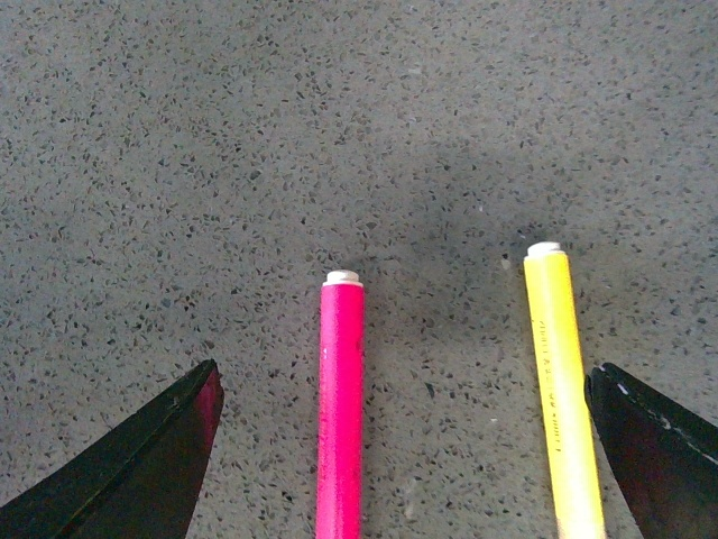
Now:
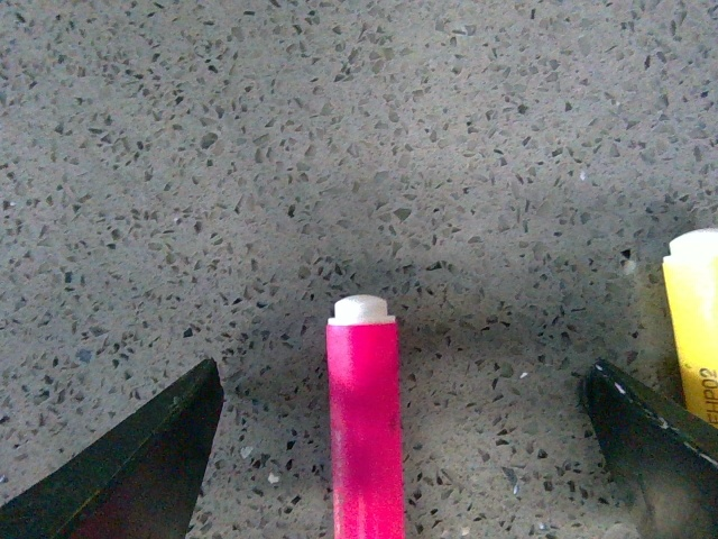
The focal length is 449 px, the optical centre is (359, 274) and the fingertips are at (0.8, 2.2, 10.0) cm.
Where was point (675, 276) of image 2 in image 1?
[529, 269]
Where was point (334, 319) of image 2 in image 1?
[327, 282]
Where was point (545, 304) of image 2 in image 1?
[455, 284]
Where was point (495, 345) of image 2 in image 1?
[423, 307]
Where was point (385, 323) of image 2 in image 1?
[357, 286]
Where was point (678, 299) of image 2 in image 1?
[530, 282]
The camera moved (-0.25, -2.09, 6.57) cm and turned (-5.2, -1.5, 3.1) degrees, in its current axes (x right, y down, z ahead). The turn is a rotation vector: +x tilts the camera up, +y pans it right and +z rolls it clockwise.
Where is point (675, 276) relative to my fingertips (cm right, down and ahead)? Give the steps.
Same point in image 1: (529, 269)
Lens distortion: small
Without the rotation = (529, 269) rotated by (5.2, 1.5, -3.1) degrees = (542, 218)
Disparity in x = 542 - 675 = -133 px
Pixels from centre = 542 - 359 = 183 px
Depth = (focal length * move right - pixels from centre * move ahead) / disparity = (449 * (-0.25) - 183 * 6.57) / (-133) = (-112.25 - 1202.31) / (-133) = -1314.56 / (-133) = 9.9 cm
Right of the camera = (x - centre x) * depth / focal length = (675 - 359) * 9.9 / 449 = 7.0 cm
Down from the camera = (y - centre y) * depth / focal length = (276 - 274) * 9.9 / 449 = 0.0 cm
Offset = (right, down, depth) - fingertips = (7.0, 0.0, 9.9) - (0.8, 2.2, 10.0) = (6.2, -2.2, -0.1) cm
If I closed now, would that point be between the fingertips? no
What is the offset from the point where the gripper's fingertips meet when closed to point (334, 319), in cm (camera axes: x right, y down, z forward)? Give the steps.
Same point in image 1: (327, 282)
Lens distortion: small
Without the rotation = (327, 282) rotated by (5.2, 1.5, -3.1) degrees = (338, 243)
Disparity in y = 243 - 319 = -76 px
Pixels from centre = 243 - 274 = -31 px
Depth = (focal length * move down - pixels from centre * move ahead) / disparity = (449 * (-2.09) - (-31) * 6.57) / (-76) = (-938.41 - (-203.67)) / (-76) = -734.74 / (-76) = 9.7 cm
Right of the camera = (x - centre x) * depth / focal length = (334 - 359) * 9.7 / 449 = -0.5 cm
Down from the camera = (y - centre y) * depth / focal length = (319 - 274) * 9.7 / 449 = 1.0 cm
Offset = (right, down, depth) - fingertips = (-0.5, 1.0, 9.7) - (0.8, 2.2, 10.0) = (-1.3, -1.2, -0.3) cm
If I closed now, would that point be between the fingertips? maybe
